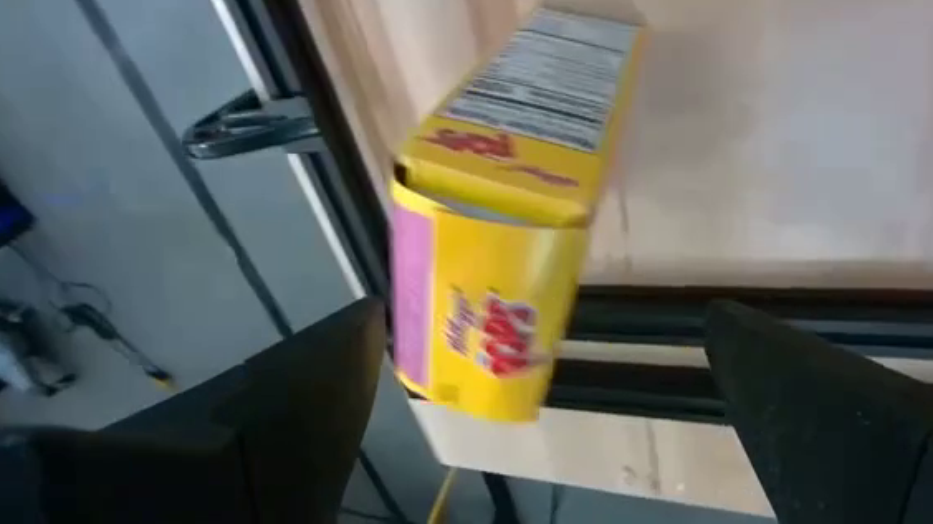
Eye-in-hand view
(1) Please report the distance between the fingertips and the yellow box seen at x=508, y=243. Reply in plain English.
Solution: The yellow box seen at x=508, y=243 lies roughly 1.9 cm from the fingertips.
